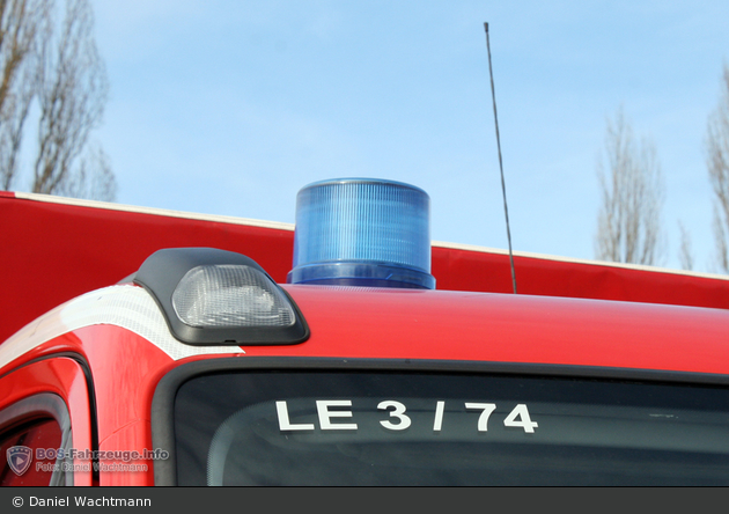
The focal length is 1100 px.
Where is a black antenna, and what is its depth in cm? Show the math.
Position in the image: (500, 160)
Edge pixels: (486, 23), (514, 292)
Apparent size = sqrt((514 - 486)^2 + (292 - 23)^2) = 270 px
Actual size: about 32.1 cm
Depth = focal length * actual size / apparent size = 1100 * 32.1 / 270 = 130.8 cm
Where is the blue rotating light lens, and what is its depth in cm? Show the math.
Position in the image: (362, 234)
Edge pixels: (296, 230), (429, 239)
Apparent size = sqrt((429 - 296)^2 + (239 - 230)^2) = 133 px
Actual size: about 16.5 cm
Depth = focal length * actual size / apparent size = 1100 * 16.5 / 133 = 136.5 cm
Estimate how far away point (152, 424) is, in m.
0.75
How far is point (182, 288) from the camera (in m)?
0.79
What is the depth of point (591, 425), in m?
0.79
